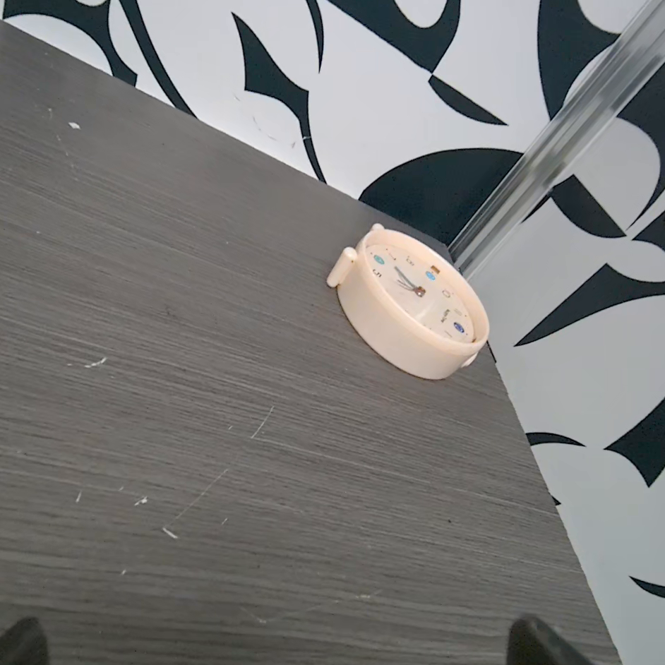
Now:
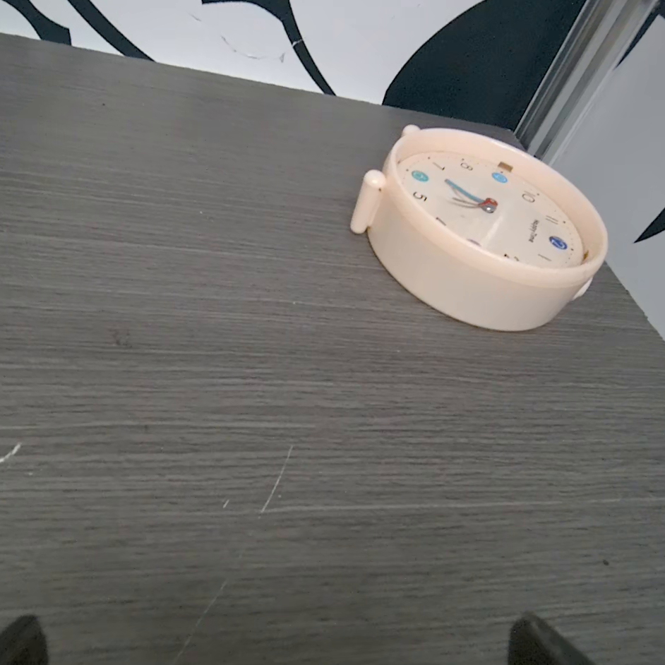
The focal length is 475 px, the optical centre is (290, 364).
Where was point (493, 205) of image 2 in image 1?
[423, 292]
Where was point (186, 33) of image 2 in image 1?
[226, 106]
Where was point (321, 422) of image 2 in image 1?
[292, 397]
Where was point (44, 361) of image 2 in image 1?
[122, 311]
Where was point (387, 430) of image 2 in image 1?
[332, 413]
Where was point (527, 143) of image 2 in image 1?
[456, 257]
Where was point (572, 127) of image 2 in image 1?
[487, 255]
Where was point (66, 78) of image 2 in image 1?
[136, 115]
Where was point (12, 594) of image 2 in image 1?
[102, 440]
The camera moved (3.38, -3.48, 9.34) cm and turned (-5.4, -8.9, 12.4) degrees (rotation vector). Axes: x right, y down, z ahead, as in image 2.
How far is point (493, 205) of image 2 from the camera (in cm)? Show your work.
In image 1: (423, 292)
Lens distortion: small, but non-square pixels can throw off triangulation
Estimated depth ≈ 24.4 cm
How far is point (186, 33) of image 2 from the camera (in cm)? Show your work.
In image 1: (226, 106)
Lens distortion: small, but non-square pixels can throw off triangulation
Estimated depth ≈ 37.4 cm
